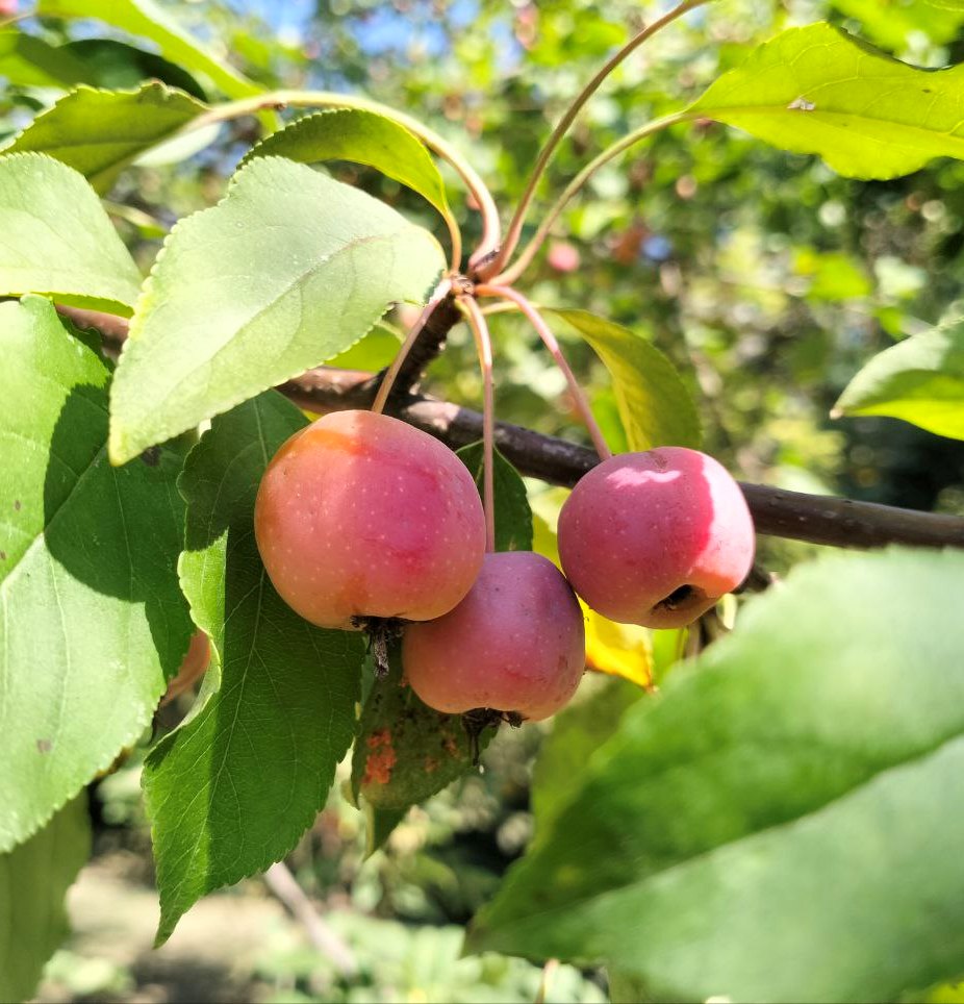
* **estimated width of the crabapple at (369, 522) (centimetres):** 3
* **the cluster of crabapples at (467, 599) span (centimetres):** 7
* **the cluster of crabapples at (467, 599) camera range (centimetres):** 20
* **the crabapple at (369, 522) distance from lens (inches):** 7
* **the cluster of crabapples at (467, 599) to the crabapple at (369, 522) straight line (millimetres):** 23
